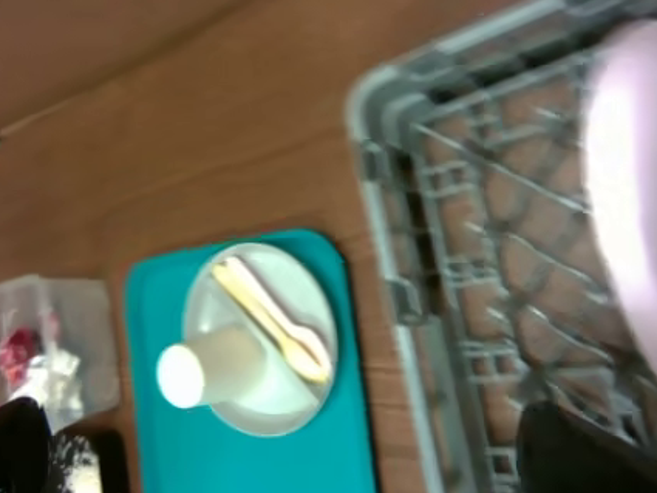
1. how about the surface at (x=252, y=27), is it farther than 30cm from the camera
Yes.
2. camera to the surface at (x=486, y=25) distance pls
Answer in cm. Tell me briefly.
Around 29.7cm.
3. Which has the larger depth value, the surface at (x=394, y=428) or the surface at (x=537, y=370)? Tell me briefly.
The surface at (x=394, y=428), by depth.
4. how far is the surface at (x=394, y=428) from the surface at (x=135, y=93) in real life
Answer in cm. Answer in a sentence.
I get 49.0cm.
5. The surface at (x=495, y=311) vs the surface at (x=135, y=93), which is nearer the lens? Tell me briefly.
Looks like the surface at (x=495, y=311).
6. How far is the surface at (x=187, y=278) from where the picture was taken? Answer in cm. Tell me briefly.
About 55.5cm from the camera.
